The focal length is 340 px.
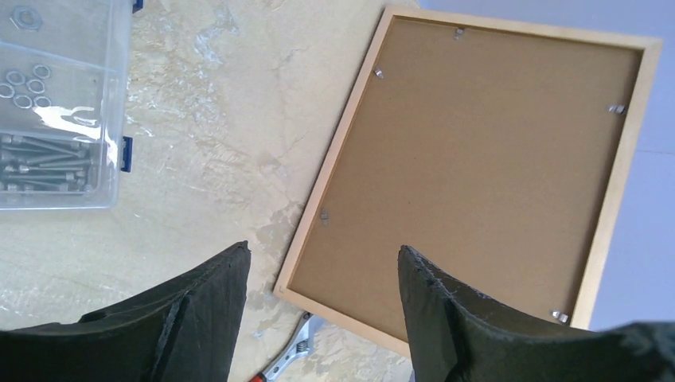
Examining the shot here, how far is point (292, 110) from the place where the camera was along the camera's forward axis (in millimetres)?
412

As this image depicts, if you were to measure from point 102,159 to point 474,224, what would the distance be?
362 mm

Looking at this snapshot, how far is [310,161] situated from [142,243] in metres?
0.216

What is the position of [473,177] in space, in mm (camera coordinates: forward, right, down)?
(404, 154, -20)

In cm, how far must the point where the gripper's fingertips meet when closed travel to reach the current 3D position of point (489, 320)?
8.6

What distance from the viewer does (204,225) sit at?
35.4cm

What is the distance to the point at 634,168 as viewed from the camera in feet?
2.578

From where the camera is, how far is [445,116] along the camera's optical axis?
0.435m

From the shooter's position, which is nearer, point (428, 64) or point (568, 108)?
point (568, 108)

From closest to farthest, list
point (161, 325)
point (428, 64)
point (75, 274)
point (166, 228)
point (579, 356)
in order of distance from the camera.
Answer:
point (579, 356)
point (161, 325)
point (75, 274)
point (166, 228)
point (428, 64)

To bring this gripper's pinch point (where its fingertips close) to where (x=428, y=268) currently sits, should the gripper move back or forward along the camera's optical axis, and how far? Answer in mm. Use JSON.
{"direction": "back", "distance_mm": 38}

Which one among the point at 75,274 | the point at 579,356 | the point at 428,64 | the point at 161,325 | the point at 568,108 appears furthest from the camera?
the point at 428,64

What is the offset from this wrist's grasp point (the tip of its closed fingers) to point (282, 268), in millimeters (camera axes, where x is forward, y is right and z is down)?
(300, -72, 73)

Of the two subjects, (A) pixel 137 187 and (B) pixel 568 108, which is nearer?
(A) pixel 137 187

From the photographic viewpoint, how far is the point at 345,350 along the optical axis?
23.81 inches

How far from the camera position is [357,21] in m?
0.466

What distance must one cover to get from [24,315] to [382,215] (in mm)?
345

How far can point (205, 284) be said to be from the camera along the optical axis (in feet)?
0.316

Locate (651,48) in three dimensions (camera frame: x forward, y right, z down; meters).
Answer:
(0.375, 0.342, -0.161)

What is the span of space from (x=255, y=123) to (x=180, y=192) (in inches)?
4.30

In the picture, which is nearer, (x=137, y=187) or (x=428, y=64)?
(x=137, y=187)

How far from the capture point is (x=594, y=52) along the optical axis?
1.305 ft

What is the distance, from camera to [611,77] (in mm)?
385

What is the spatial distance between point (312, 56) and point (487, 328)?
1.348ft

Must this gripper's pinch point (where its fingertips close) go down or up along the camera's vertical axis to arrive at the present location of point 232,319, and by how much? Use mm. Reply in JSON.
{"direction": "down", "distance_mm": 20}

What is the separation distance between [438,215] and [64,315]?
37.4 centimetres

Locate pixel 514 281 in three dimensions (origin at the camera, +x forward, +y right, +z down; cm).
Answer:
(36.7, 18.5, 9.4)
